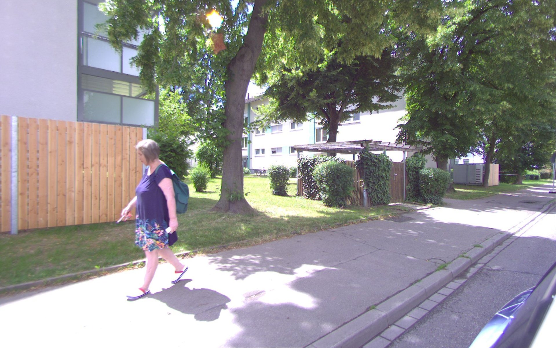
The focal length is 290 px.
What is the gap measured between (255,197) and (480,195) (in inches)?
518

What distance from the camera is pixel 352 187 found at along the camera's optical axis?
9950 millimetres

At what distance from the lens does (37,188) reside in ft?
16.6

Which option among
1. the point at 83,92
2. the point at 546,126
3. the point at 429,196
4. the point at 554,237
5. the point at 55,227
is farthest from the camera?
the point at 546,126

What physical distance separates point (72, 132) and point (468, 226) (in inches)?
371

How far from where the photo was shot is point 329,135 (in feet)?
60.1

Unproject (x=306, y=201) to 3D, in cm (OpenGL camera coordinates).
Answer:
(123, -112, -1092)

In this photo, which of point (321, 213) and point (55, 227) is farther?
point (321, 213)

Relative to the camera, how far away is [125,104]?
9657 mm

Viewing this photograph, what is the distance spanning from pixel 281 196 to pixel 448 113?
1063 cm

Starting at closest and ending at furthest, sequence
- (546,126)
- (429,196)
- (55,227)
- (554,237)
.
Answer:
(55,227) < (554,237) < (429,196) < (546,126)

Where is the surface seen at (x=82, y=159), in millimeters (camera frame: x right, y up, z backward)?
(-3653, 205, -5481)

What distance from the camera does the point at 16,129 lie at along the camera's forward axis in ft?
15.9

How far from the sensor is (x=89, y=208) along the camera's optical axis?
18.2 feet

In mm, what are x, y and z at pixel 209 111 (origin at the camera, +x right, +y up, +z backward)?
(-1719, 1499, -7581)

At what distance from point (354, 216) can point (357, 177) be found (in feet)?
9.77

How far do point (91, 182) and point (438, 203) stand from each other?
1208 centimetres

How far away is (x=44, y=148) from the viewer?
5.11m

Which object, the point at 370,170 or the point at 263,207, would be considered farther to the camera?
the point at 370,170

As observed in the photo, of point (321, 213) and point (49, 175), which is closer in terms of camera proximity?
point (49, 175)

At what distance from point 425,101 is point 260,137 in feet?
74.3

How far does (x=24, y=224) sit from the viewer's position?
4.95m

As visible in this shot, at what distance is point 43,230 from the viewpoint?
513cm
